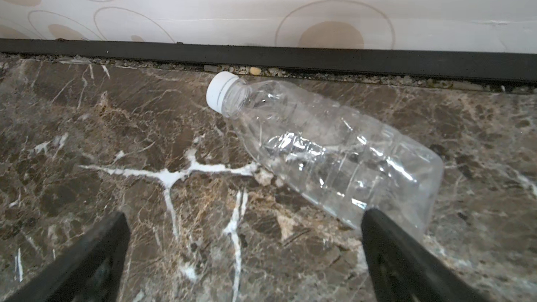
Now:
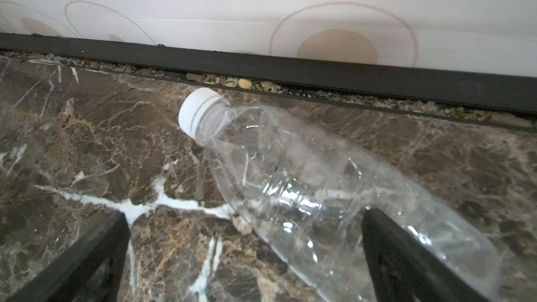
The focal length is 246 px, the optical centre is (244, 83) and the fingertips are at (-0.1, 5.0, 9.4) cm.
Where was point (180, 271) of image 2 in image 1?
[215, 218]
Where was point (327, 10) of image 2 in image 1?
[322, 6]
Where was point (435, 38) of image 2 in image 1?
[407, 25]
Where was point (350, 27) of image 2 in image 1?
[341, 19]
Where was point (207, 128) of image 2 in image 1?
[230, 103]
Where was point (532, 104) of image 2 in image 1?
[482, 72]
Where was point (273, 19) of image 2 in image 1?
[278, 15]
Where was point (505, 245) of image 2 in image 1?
[460, 172]
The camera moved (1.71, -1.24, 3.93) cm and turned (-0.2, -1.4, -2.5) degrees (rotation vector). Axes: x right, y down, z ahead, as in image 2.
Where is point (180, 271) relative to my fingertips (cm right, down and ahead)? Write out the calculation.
Same point in image 1: (215, 218)
Lens distortion: small
Corrected for the turn = (215, 218) rotated by (0.2, 1.4, 2.5) degrees = (215, 215)
Shift in y = 215 - 271 = -56 px
Pixels from centre = 215 - 83 = 132 px
Depth = (focal length · move down - pixels from centre · move ahead) / shift = (246 · (-1.24) - 132 · 3.93) / (-56) = (-305.04 - 518.76) / (-56) = -823.8 / (-56) = 14.7 cm
Right of the camera ≈ -3.8 cm
Down from the camera ≈ 10.6 cm
Offset = (right, down, depth) - fingertips = (-3.8, 10.6, 14.7) - (-0.1, 5.0, 9.4) = (-3.7, 5.6, 5.3) cm
Between the fingers? no
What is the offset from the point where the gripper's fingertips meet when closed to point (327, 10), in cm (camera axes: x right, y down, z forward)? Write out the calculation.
Same point in image 1: (322, 6)
Lens distortion: small
Corrected for the turn = (322, 6) rotated by (0.2, 1.4, 2.5) degrees = (332, 8)
Shift in x = 332 - 327 = 5 px, too small to triangulate
Estimated depth ≈ 15.5 cm
Right of the camera ≈ 5.2 cm
Down from the camera ≈ -4.3 cm
Offset = (right, down, depth) - fingertips = (5.2, -4.3, 15.5) - (-0.1, 5.0, 9.4) = (5.3, -9.3, 6.1) cm
Between the fingers? no
